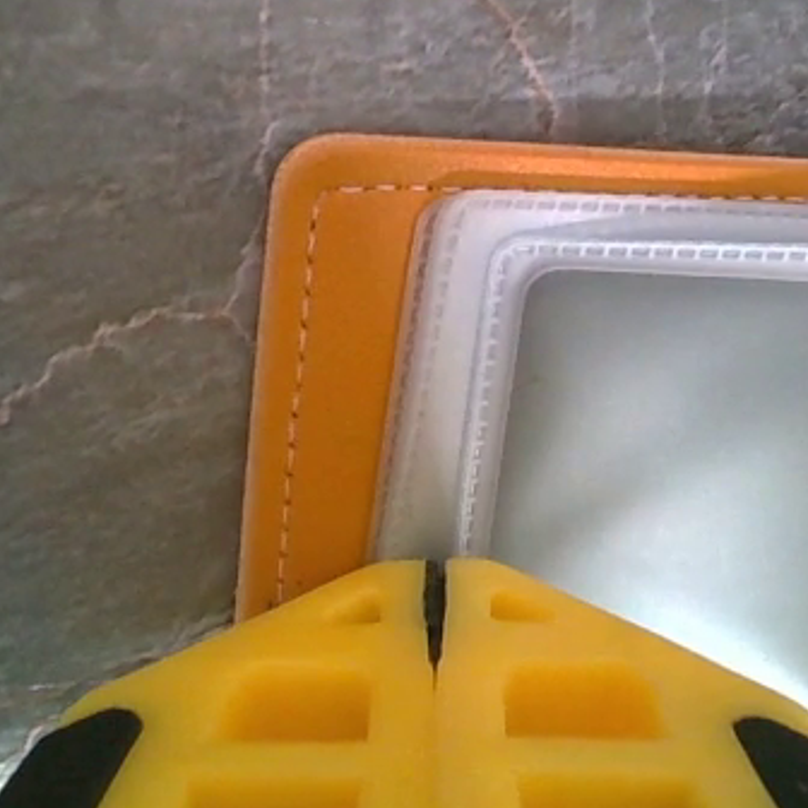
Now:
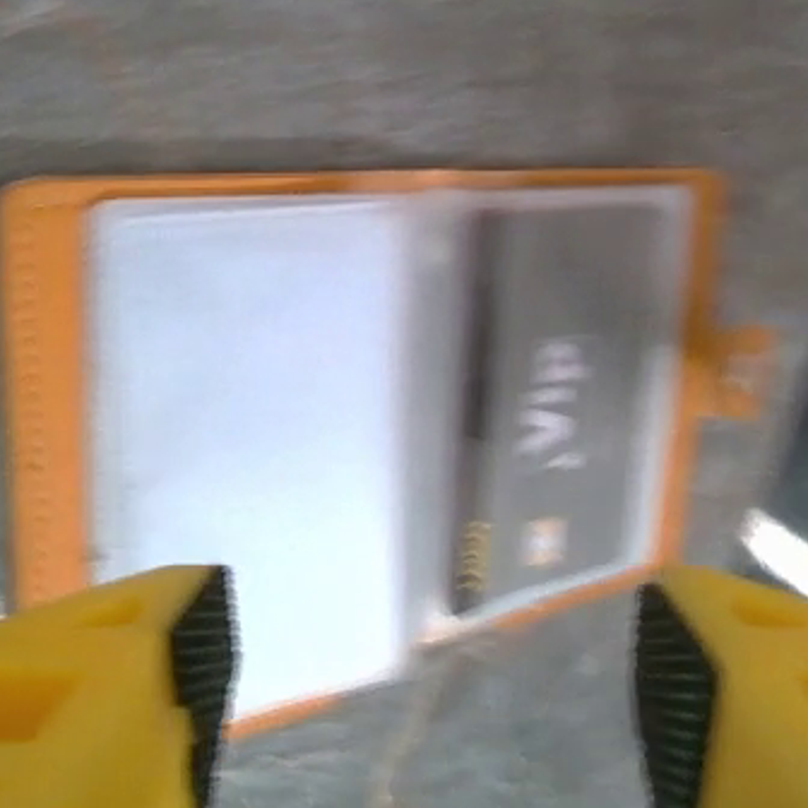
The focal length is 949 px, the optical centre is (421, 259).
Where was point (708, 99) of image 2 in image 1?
out of view
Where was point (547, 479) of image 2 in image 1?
out of view
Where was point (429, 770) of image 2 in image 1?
out of view
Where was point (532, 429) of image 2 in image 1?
out of view
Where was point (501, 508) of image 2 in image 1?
out of view
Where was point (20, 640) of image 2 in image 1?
on the gripper
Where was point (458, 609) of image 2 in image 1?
out of view
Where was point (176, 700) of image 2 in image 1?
on the gripper
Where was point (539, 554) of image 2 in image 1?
out of view
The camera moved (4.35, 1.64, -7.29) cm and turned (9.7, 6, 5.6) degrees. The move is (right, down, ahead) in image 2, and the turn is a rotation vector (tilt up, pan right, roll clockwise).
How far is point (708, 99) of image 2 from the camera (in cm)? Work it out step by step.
Same point in image 1: out of view, so can't triangulate
Estimated depth ~ 22.6 cm
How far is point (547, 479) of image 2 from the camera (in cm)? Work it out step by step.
Same point in image 1: out of view, so can't triangulate
Estimated depth ~ 20.7 cm
